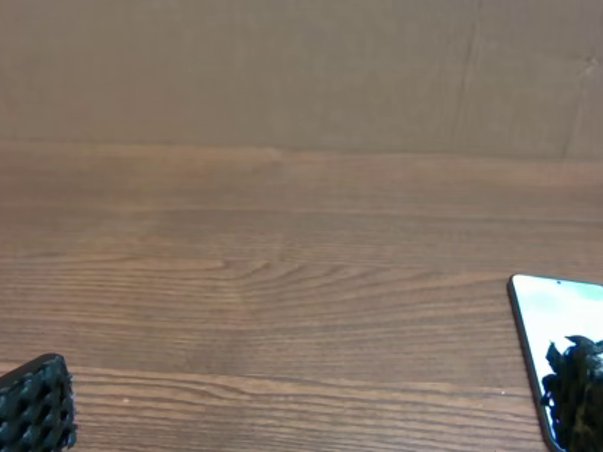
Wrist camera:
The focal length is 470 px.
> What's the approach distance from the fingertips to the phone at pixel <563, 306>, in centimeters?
21.1 cm
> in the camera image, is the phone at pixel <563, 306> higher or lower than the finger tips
higher
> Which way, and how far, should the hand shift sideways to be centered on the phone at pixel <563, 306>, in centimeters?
right 19.7 cm
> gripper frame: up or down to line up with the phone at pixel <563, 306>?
down
